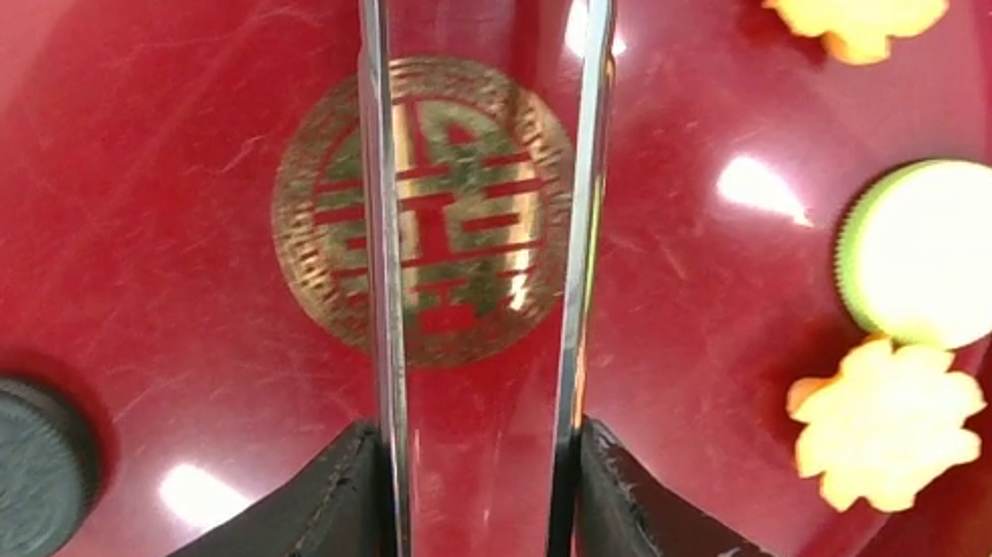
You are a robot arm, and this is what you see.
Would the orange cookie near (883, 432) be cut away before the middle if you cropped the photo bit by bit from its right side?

yes

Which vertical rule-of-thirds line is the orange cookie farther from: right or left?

left

